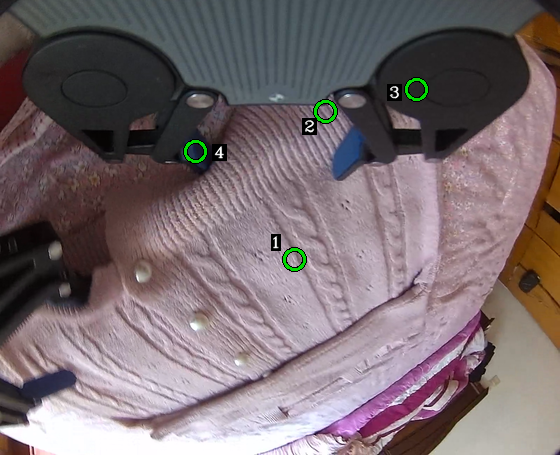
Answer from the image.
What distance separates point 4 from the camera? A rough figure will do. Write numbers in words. One hundred millimetres
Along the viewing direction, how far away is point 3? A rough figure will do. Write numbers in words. Forty-nine millimetres
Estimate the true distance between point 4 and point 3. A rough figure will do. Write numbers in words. Eighty-four millimetres
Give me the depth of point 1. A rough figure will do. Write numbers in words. One hundred eighty-two millimetres
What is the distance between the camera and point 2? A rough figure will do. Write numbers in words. One hundred twenty-nine millimetres
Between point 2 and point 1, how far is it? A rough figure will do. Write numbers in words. One hundred millimetres
